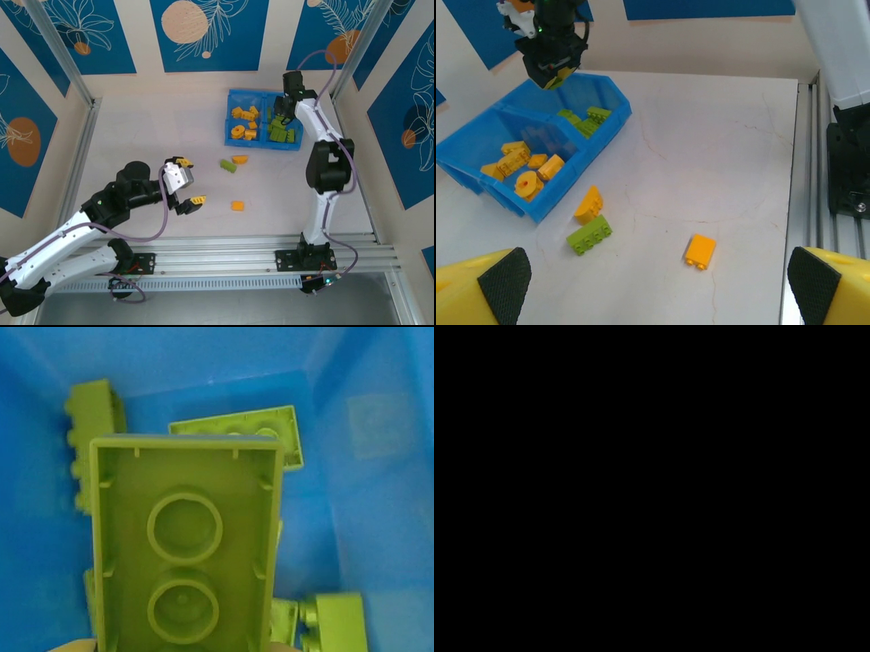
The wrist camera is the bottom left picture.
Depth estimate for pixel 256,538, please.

Estimated at 0.086 m.

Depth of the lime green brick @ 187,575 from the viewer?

Around 0.084 m.

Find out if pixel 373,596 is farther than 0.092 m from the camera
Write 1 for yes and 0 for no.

1

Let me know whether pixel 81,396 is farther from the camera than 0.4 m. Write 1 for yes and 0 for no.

0

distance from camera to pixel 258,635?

0.084 m.

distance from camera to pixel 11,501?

Pixel 11,501 sits about 0.146 m away.

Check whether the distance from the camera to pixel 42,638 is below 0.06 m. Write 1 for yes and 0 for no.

0

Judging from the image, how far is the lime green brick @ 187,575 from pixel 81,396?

Looks like 0.154 m.

